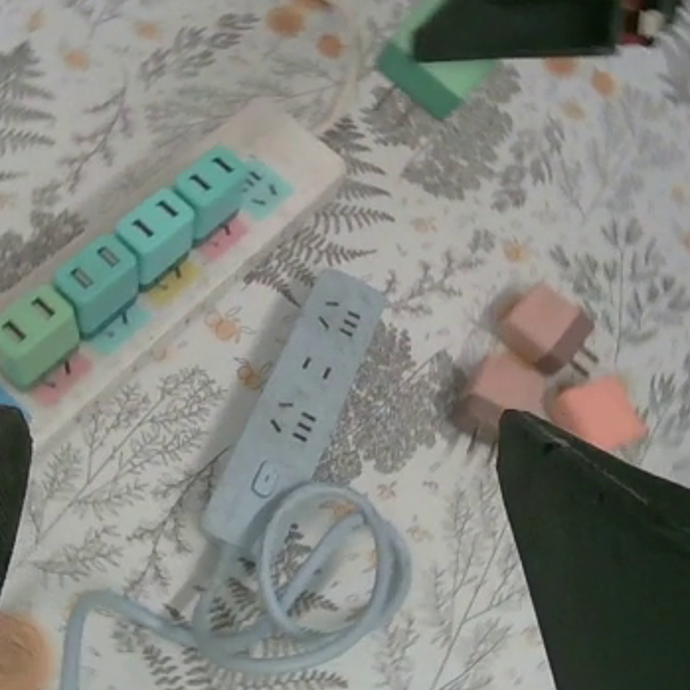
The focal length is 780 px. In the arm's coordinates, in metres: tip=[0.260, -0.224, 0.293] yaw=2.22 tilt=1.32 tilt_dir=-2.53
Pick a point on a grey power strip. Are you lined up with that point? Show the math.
Grey power strip: at (281, 447)
Spot straight below the gripper: (182, 596)
Offset right in the image ~ 0.048 m
Offset up in the image ~ 0.074 m
Image right, in the arm's axes = (cos(yaw), sin(yaw)) = (cos(2.22), sin(2.22)) = (-0.605, 0.797)
Image up, in the arm's axes = (-sin(yaw), cos(yaw)) = (-0.797, -0.605)
Move = offset right * image right + offset up * image up = 0.048 * (-0.605, 0.797) + 0.074 * (-0.797, -0.605) = (-0.088, -0.007) m
Target = tip + move = (0.260, -0.224) + (-0.088, -0.007) = (0.172, -0.231) m
Length of the move = sqrt((-0.088)**2 + (-0.007)**2) = 0.088 m
Lined up (within 0.02 m)? 0.088 >= 0.02, so no
